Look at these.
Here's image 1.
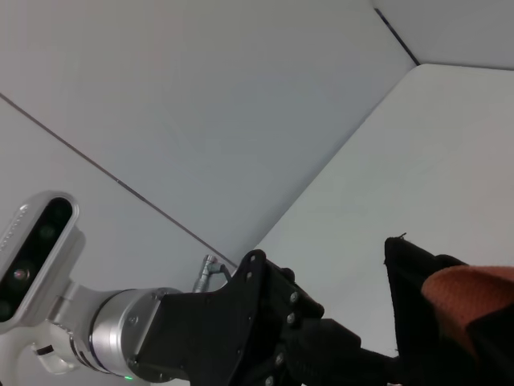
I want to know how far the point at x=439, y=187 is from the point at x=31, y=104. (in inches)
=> 18.7
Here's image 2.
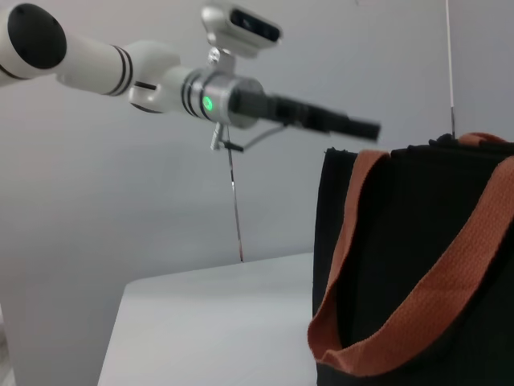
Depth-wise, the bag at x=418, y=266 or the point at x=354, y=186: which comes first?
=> bag at x=418, y=266
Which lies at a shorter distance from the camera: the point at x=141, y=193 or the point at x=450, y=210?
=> point at x=450, y=210
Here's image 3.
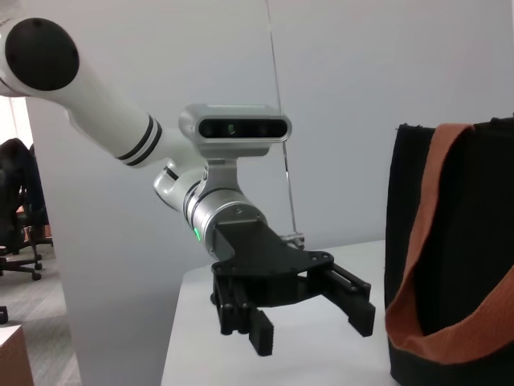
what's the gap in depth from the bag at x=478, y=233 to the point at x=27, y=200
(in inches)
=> 125.0
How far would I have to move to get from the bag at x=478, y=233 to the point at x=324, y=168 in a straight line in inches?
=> 22.4
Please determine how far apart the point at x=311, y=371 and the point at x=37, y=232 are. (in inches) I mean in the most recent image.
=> 147.6
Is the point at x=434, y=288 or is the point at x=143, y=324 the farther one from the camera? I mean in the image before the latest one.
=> point at x=143, y=324
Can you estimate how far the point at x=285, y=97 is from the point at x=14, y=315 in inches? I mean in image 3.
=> 93.9
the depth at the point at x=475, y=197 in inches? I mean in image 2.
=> 9.7
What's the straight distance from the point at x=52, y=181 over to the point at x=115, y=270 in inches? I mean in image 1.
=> 6.1
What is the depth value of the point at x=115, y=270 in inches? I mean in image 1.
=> 27.1
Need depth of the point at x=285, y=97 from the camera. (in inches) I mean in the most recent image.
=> 31.8
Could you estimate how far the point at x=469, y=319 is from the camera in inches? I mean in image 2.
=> 9.3
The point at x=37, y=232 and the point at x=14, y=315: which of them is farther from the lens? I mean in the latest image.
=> point at x=37, y=232
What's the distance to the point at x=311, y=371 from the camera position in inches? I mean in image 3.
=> 16.8
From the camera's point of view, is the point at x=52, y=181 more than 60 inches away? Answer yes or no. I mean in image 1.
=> No.
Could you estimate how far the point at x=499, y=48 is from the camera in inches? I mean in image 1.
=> 21.4
